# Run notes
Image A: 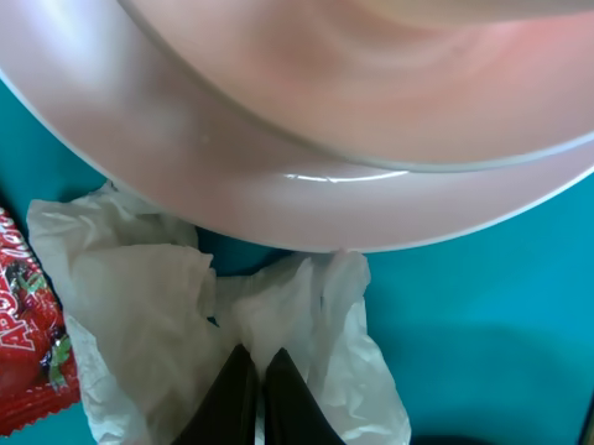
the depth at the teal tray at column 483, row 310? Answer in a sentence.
The camera is 0.132 m from the teal tray at column 483, row 310.
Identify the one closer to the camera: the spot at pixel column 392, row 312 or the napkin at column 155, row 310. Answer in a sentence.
That would be the napkin at column 155, row 310.
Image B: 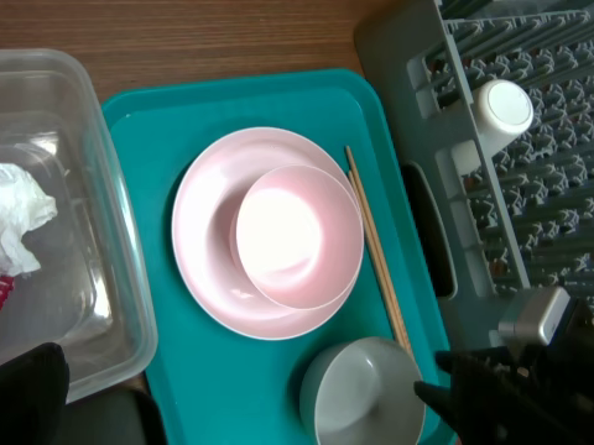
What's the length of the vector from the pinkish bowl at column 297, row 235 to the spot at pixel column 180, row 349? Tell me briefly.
roughly 0.144 m
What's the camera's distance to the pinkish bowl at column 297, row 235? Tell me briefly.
Roughly 0.378 m from the viewpoint.
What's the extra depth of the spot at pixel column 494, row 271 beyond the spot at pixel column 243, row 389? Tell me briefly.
By about 0.069 m.
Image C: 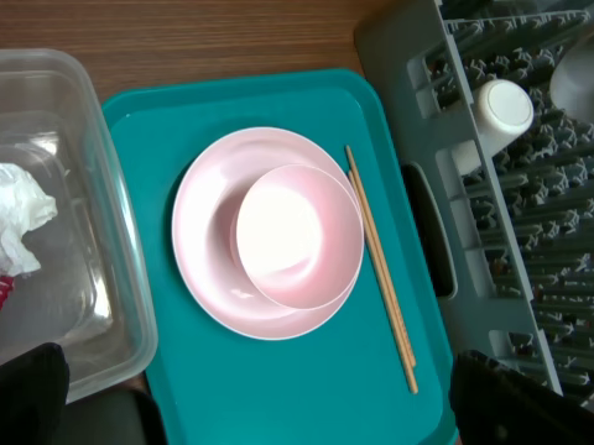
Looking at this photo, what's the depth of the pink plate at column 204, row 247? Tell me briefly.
Roughly 0.332 m.
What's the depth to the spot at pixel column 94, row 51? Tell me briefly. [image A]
Estimated at 0.087 m.
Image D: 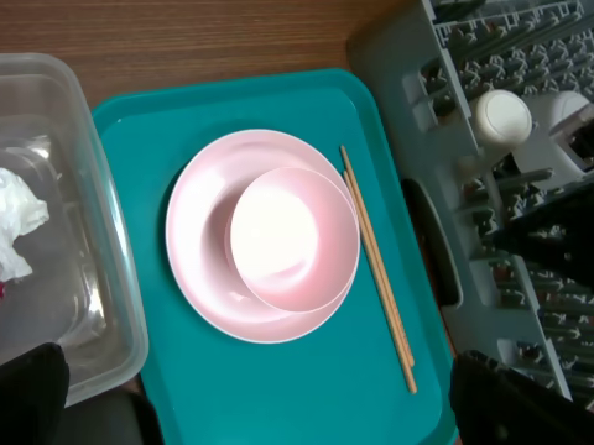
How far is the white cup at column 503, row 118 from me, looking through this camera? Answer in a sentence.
It's roughly 0.379 m from the lens.
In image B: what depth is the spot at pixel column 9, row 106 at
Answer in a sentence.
I'd estimate 0.244 m.
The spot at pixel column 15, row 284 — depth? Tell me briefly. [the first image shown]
Maybe 0.104 m.
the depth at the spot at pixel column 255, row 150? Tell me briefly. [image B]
About 0.362 m.
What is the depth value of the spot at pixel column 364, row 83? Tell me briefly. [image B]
About 0.435 m from the camera.
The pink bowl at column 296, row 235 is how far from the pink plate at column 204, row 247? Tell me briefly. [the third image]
About 0.089 m apart.
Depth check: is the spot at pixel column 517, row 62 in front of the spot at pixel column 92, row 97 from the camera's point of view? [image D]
no
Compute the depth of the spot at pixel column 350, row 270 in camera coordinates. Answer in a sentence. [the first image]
The depth is 0.102 m.
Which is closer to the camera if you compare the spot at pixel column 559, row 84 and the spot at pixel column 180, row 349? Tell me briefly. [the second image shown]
The spot at pixel column 180, row 349, I think.
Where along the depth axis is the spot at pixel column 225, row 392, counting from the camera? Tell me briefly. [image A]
Roughly 0.069 m.
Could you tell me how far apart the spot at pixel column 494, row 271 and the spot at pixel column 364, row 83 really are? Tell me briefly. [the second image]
~0.232 m
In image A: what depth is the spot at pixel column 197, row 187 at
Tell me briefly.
0.093 m, roughly.
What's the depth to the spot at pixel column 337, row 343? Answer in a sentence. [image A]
It's about 0.102 m away.
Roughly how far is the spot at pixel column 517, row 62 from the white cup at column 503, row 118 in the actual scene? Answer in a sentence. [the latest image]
My estimate is 0.186 m.
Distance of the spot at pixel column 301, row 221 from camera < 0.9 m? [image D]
yes
